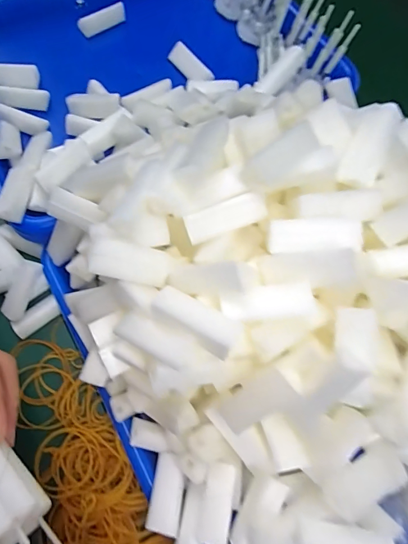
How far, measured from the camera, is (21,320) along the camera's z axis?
0.28 m

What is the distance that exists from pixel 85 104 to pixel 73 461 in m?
0.29

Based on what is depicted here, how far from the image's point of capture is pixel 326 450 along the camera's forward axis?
0.768 feet

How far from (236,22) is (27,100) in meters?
0.23

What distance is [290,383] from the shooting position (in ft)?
0.68

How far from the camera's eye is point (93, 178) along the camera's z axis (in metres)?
0.25

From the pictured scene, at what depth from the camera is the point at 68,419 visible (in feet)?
0.91

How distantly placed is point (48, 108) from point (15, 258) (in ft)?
0.47

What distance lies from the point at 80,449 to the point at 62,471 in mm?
19

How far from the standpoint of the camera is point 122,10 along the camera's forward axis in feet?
1.25

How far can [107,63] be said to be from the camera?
416 millimetres

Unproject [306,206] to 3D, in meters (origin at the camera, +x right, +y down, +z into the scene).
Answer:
(0.050, -0.035, 0.227)

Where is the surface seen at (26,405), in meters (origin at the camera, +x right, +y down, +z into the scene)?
(-0.140, 0.103, 0.277)

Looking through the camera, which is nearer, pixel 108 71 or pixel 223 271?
pixel 223 271

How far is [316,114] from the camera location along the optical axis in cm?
25.3

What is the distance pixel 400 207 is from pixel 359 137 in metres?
0.05

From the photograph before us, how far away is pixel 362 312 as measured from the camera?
0.694 feet

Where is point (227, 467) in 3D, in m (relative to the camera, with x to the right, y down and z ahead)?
(0.009, 0.122, 0.248)

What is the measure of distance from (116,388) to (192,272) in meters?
0.11
